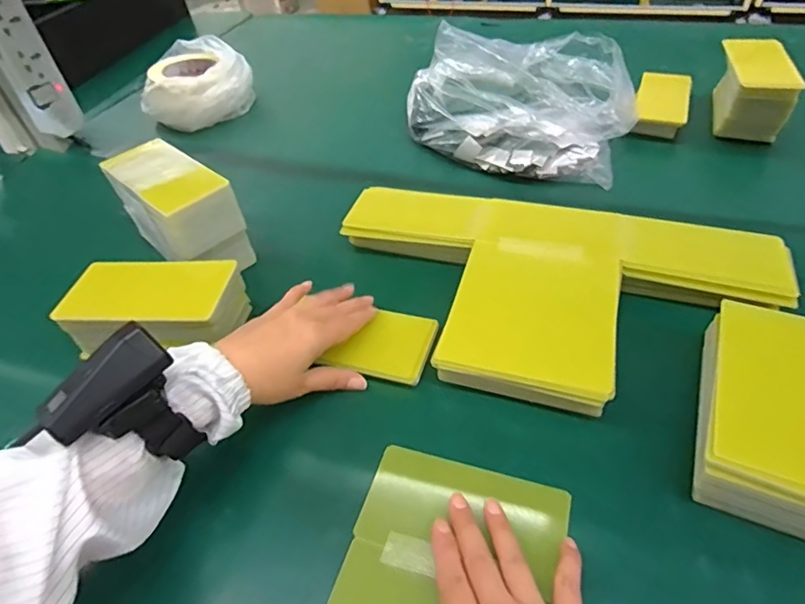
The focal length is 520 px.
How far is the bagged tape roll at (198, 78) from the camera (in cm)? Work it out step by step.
Edge pixels: (140, 96), (255, 96)
Physical size ~ 18.7 cm
Apparent size = 255 - 140 = 115 px
Depth = focal length * physical size / apparent size = 520 * 18.7 / 115 = 84.6 cm
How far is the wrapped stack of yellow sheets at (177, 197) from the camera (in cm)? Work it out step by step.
Edge pixels: (160, 139), (240, 269)
Physical size ~ 16.4 cm
Apparent size = sqrt((240 - 160)**2 + (269 - 139)**2) = 153 px
Depth = focal length * physical size / apparent size = 520 * 16.4 / 153 = 55.7 cm
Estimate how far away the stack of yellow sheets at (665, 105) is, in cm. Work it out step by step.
Edge pixels: (665, 73), (658, 137)
Physical size ~ 9.2 cm
Apparent size = sqrt((665 - 658)**2 + (137 - 73)**2) = 64 px
Depth = focal length * physical size / apparent size = 520 * 9.2 / 64 = 74.8 cm
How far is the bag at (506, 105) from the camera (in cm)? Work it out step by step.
Edge pixels: (408, 91), (636, 124)
Physical size ~ 32.2 cm
Apparent size = sqrt((636 - 408)**2 + (124 - 91)**2) = 230 px
Depth = focal length * physical size / apparent size = 520 * 32.2 / 230 = 72.8 cm
